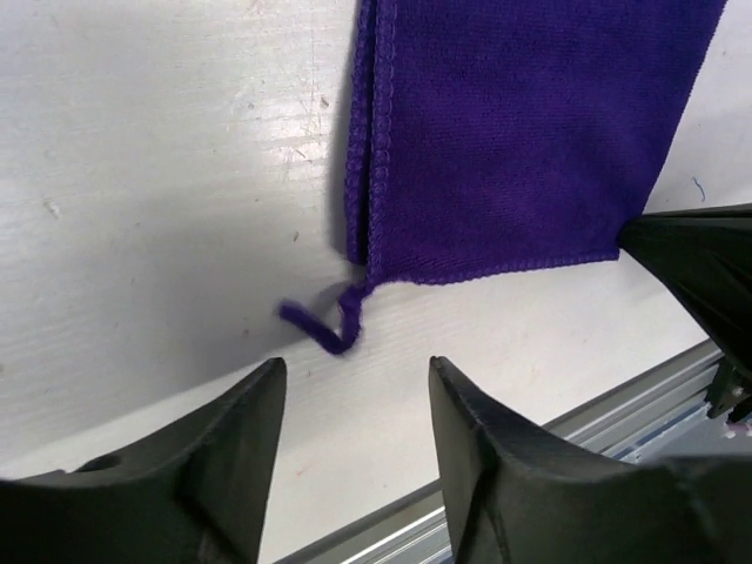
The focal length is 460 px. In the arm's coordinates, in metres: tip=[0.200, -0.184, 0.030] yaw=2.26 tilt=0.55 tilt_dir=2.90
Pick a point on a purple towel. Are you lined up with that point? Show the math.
Purple towel: pixel (515, 122)
Where the gripper would land: (333, 325)
Error right in the image ≈ 0.065 m
Error up in the image ≈ 0.067 m
Image right, in the arm's axes = (cos(yaw), sin(yaw)) = (cos(2.26), sin(2.26)) = (-0.636, 0.772)
Image up, in the arm's axes = (-sin(yaw), cos(yaw)) = (-0.772, -0.636)
Move = error right · image right + error up · image up = 0.065 · (-0.636, 0.772) + 0.067 · (-0.772, -0.636) = (-0.093, 0.008) m
New position = tip + move = (0.200, -0.184) + (-0.093, 0.008) = (0.107, -0.176) m
Length of the move = √((-0.093)² + 0.008²) = 0.093 m
Lined up (within 0.02 m)? 0.093 ≥ 0.02, so no
